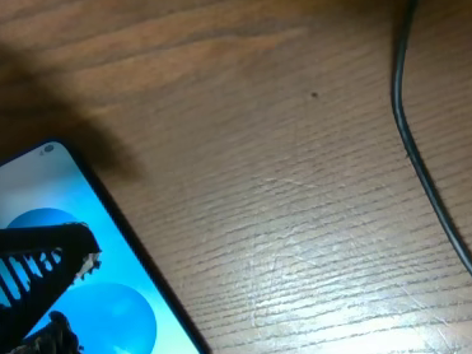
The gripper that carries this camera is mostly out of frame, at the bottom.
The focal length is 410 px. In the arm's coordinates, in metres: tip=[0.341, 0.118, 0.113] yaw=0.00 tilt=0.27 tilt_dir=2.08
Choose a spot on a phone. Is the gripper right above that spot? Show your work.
Phone: pixel (38, 191)
Going straight down, the gripper lands at: (304, 219)
Error right in the picture ≈ -0.139 m
Error up in the picture ≈ 0.012 m
Picture right, in the arm's axes = (cos(yaw), sin(yaw)) = (cos(0.00), sin(0.00)) = (1.000, 0.000)
Picture up, in the arm's axes = (-sin(yaw), cos(yaw)) = (0.000, 1.000)
Move = error right · picture right + error up · picture up = -0.139 · (1.000, 0.000) + 0.012 · (0.000, 1.000) = (-0.139, 0.012) m
Goal = tip + move = (0.341, 0.118) + (-0.139, 0.012) = (0.202, 0.130) m
Distance to move = √((-0.139)² + 0.012²) = 0.140 m
Lined up (within 0.02 m)? 0.140 ≥ 0.02, so no
